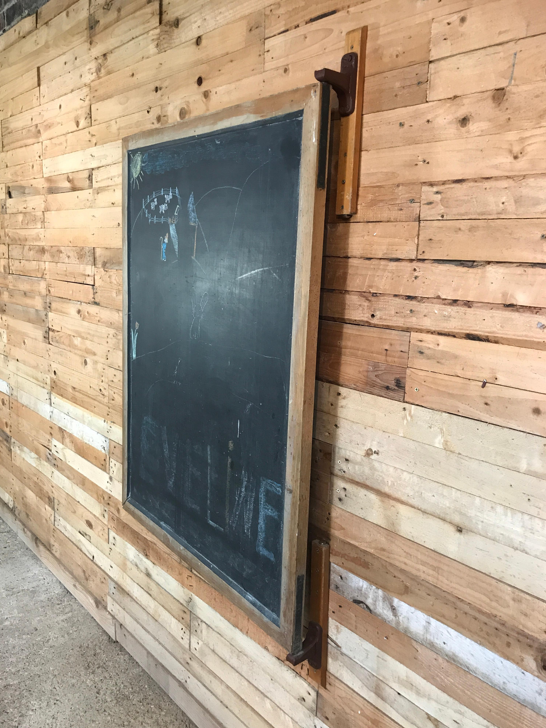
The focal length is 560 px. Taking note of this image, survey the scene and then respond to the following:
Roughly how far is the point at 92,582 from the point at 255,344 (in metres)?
1.96

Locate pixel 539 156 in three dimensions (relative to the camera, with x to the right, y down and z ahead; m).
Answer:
(0.53, -0.41, 1.12)

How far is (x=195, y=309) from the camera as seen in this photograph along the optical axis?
6.02 ft

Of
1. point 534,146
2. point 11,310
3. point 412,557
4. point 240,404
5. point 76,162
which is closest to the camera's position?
point 534,146

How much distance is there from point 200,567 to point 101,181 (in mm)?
1664

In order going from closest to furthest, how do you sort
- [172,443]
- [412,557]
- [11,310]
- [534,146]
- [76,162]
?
1. [534,146]
2. [412,557]
3. [172,443]
4. [76,162]
5. [11,310]

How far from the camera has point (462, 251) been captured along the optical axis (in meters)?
1.25

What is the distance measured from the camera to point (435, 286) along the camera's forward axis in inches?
51.3

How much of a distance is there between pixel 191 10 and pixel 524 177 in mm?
1374

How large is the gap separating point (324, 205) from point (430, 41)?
425 mm

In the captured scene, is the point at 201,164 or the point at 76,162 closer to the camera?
the point at 201,164

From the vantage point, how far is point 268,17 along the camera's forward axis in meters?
1.64

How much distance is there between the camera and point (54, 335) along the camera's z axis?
9.70 ft

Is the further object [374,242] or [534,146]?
[374,242]

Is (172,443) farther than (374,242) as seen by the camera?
Yes

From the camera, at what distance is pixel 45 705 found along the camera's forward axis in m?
2.34

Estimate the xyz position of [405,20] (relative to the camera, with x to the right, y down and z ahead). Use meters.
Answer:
(0.31, -0.81, 1.31)

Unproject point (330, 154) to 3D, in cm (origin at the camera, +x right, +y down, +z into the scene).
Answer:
(15, -56, 148)

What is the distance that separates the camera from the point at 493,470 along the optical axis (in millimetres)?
1233

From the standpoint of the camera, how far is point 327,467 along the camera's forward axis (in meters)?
1.60

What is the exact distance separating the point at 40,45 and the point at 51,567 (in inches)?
113

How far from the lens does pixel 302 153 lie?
1.40 metres

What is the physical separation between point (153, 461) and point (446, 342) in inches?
50.2
